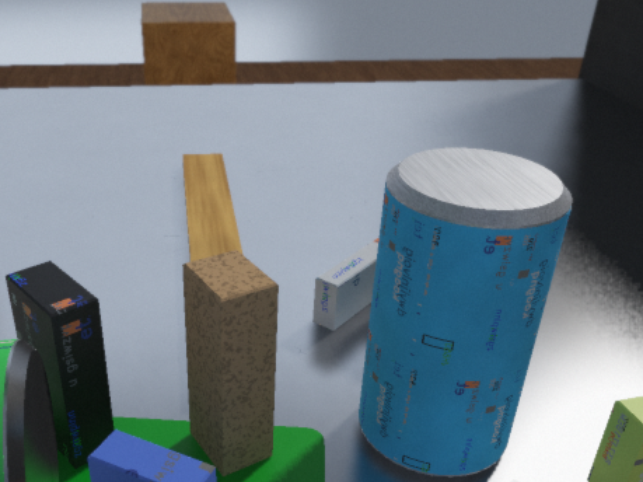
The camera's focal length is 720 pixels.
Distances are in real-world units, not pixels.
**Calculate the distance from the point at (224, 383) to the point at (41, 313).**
2.8 inches.

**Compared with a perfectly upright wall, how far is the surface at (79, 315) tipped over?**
0°.

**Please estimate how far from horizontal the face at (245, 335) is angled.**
90°.

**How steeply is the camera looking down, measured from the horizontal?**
27°.

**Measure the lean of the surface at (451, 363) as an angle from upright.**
0°.

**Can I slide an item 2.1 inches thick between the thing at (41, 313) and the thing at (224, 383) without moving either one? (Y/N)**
N.

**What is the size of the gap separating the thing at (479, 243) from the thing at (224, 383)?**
1.7 inches.

